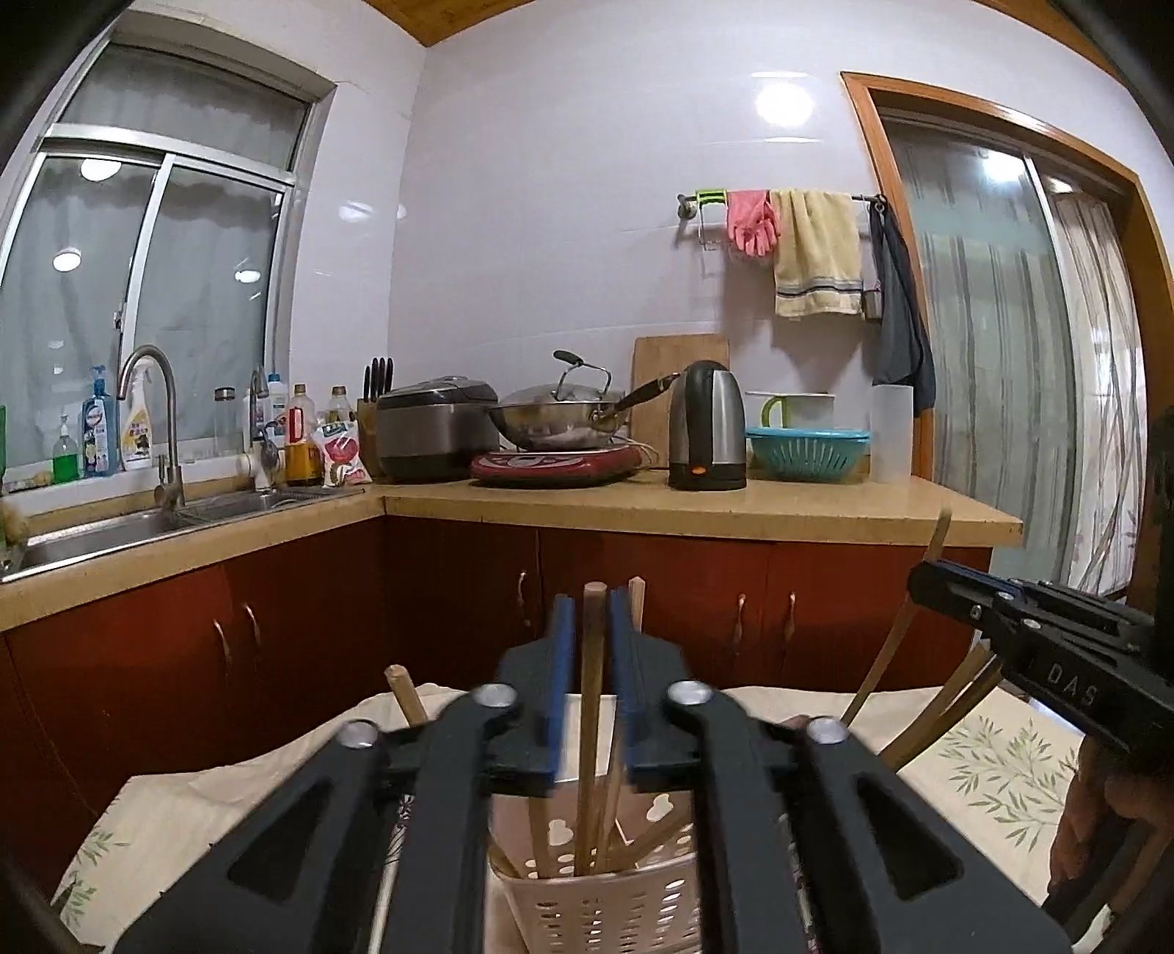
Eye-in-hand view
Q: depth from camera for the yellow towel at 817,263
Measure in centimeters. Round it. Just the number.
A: 87
